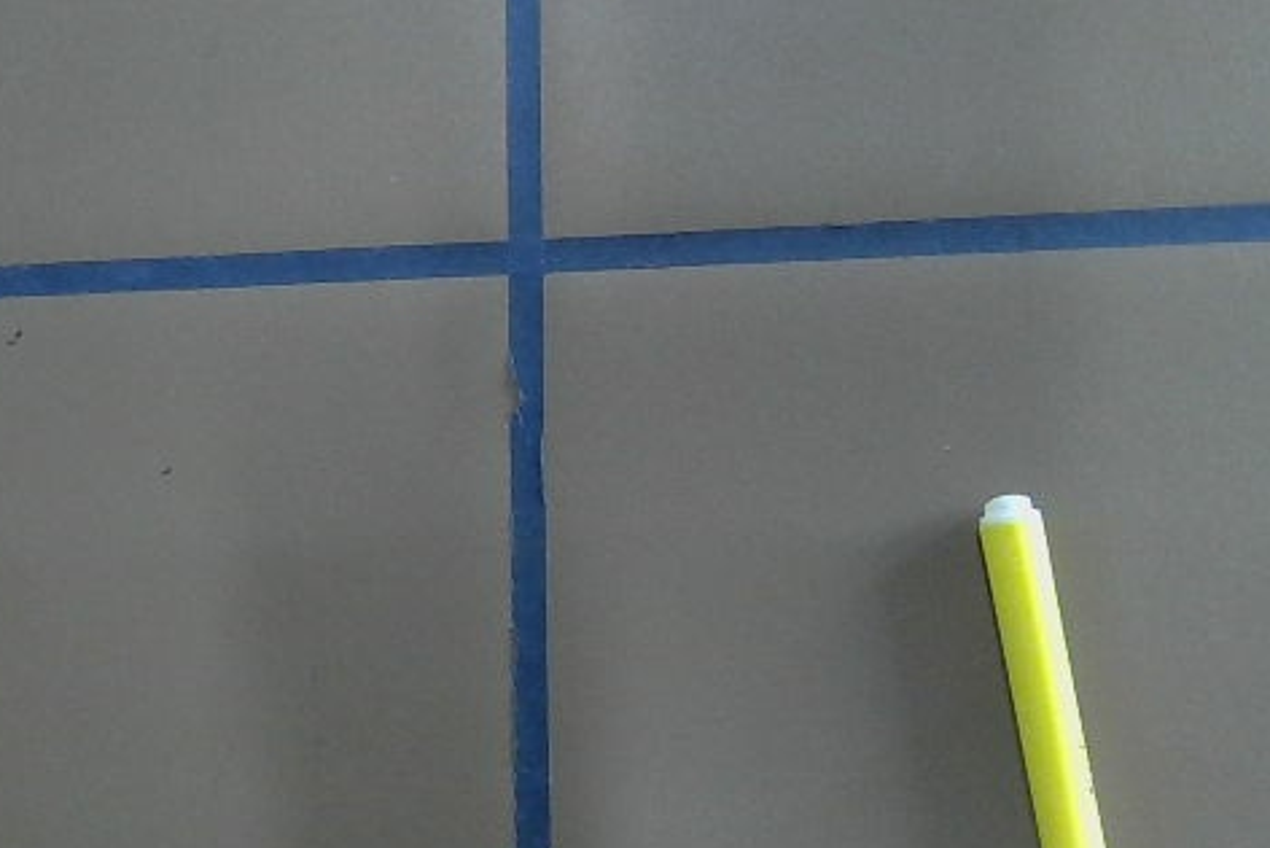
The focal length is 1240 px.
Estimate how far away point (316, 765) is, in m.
0.36
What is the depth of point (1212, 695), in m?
0.33
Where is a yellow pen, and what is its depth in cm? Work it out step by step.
Position in the image: (1053, 760)
Opposite edges: (1022, 769), (1088, 756)
Size in the image = sqrt((1088 - 1022)**2 + (769 - 756)**2) = 67 px
Actual size ~ 1.7 cm
Distance = focal length * actual size / size in the image = 1240 * 1.7 / 67 = 31.5 cm
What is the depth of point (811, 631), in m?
0.34
